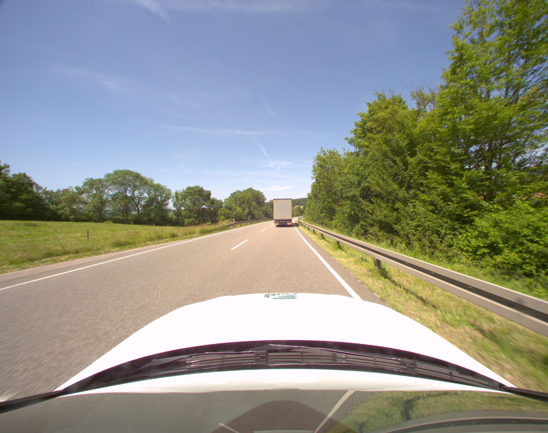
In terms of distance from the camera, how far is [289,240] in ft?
41.3

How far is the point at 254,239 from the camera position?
1400 centimetres

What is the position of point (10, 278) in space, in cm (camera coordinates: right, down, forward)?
(-698, 163, 535)

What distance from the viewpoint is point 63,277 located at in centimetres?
539

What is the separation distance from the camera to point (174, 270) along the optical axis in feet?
19.1

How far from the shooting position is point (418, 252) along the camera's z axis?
24.0 feet

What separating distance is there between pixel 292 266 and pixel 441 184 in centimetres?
626

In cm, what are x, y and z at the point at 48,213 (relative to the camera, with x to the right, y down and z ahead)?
(-8426, -73, 7548)

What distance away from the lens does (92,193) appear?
7711 cm

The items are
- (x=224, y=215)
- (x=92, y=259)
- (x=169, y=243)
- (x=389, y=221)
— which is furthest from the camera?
(x=224, y=215)

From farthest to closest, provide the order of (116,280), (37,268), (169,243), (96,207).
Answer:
(96,207) > (169,243) > (37,268) > (116,280)

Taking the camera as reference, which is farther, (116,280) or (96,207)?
(96,207)

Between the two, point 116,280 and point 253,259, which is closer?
point 116,280

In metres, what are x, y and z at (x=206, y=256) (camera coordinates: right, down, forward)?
(-2.83, 1.60, 8.13)

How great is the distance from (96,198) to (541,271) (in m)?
96.9

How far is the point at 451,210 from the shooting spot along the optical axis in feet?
22.4

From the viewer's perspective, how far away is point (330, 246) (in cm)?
962

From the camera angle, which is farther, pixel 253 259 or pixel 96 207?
pixel 96 207

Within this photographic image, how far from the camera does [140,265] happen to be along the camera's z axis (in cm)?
659

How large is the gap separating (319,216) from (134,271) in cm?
2845

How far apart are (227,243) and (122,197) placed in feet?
291

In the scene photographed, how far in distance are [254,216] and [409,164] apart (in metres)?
50.7

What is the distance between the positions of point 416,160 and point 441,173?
4.50 ft
